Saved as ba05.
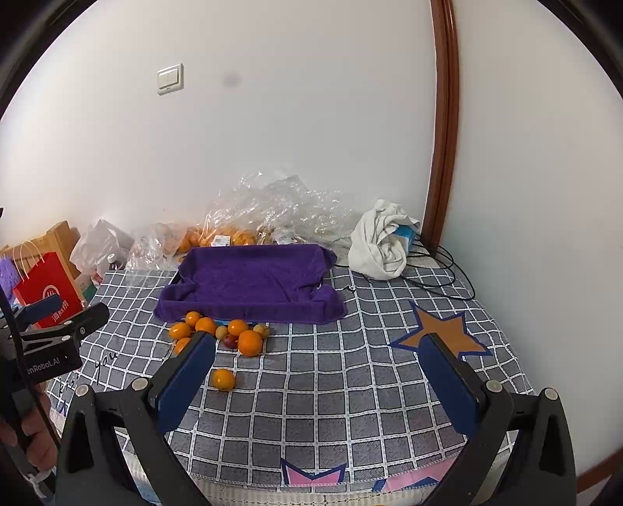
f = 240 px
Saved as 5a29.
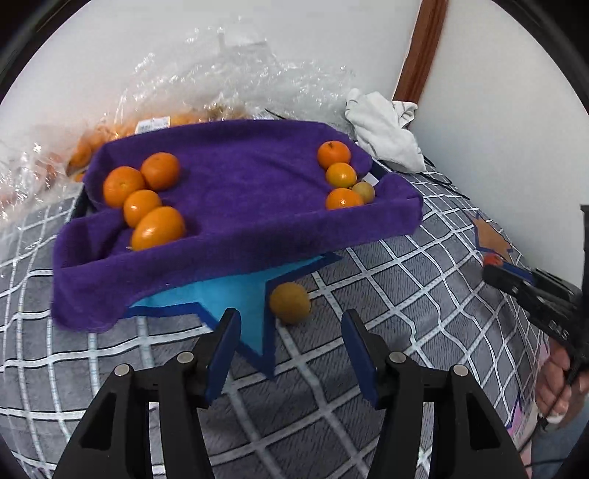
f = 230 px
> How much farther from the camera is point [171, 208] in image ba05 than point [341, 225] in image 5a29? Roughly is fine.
49 centimetres
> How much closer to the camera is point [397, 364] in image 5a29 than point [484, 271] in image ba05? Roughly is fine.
43 centimetres
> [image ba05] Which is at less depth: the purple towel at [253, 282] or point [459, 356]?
point [459, 356]
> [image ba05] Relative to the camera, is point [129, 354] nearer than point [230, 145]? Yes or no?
yes
